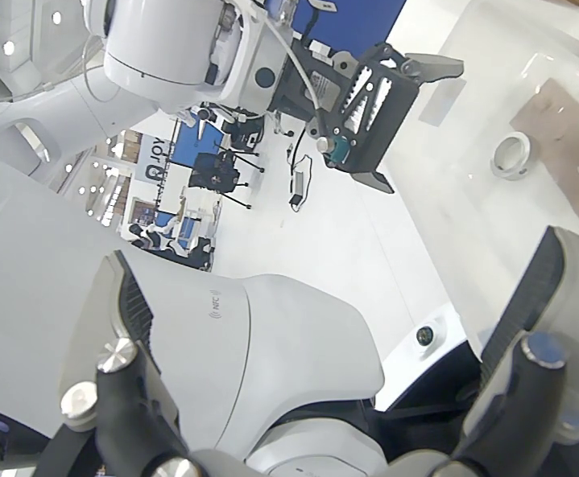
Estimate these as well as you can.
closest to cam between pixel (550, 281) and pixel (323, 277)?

pixel (550, 281)

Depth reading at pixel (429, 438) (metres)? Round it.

0.81

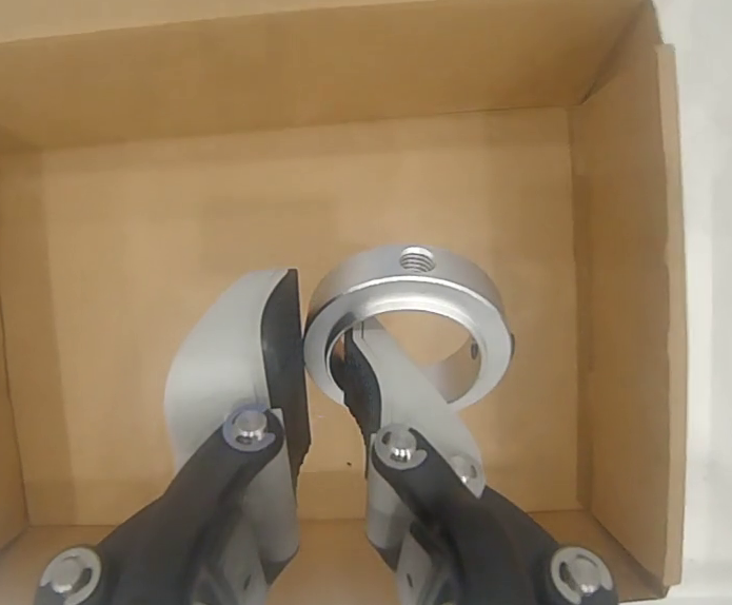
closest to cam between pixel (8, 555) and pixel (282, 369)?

pixel (282, 369)

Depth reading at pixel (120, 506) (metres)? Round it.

0.26

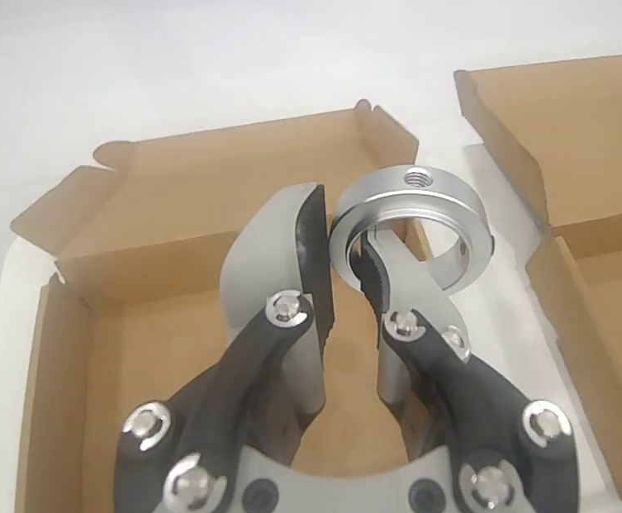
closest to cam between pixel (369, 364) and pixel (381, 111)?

pixel (369, 364)

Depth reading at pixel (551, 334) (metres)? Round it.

0.35

